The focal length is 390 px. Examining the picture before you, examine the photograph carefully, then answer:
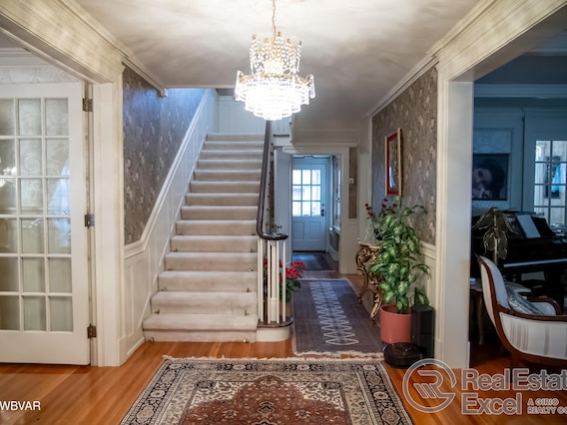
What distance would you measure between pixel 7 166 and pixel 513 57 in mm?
3755

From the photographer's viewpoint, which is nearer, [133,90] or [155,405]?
[155,405]

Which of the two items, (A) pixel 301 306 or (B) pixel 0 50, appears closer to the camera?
(B) pixel 0 50

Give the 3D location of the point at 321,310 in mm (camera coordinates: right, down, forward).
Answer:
(449, 1151, 4618)

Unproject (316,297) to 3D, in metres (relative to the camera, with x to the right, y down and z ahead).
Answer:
(0.44, 1.13, 5.20)

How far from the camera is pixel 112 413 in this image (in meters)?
2.41

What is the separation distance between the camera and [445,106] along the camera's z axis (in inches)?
118

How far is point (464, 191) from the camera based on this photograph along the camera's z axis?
118 inches

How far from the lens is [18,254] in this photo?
3.10 meters

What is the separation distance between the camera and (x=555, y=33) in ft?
7.01

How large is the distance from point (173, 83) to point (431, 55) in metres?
2.55

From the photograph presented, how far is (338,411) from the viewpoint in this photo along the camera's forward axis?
2441 mm

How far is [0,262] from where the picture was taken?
313cm

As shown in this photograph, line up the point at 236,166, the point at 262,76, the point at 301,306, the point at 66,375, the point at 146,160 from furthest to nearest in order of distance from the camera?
the point at 236,166, the point at 301,306, the point at 146,160, the point at 66,375, the point at 262,76

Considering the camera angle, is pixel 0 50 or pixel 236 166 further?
pixel 236 166

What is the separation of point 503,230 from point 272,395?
8.12 feet

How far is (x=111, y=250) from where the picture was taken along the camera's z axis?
10.1 feet

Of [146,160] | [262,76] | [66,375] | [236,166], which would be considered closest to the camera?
[262,76]

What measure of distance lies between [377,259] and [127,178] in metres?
2.30

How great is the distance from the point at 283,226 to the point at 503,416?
467 centimetres

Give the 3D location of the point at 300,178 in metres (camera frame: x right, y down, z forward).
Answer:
(0.42, -0.83, 9.47)

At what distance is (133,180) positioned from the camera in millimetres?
3424

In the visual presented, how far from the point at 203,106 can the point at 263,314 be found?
3978 mm
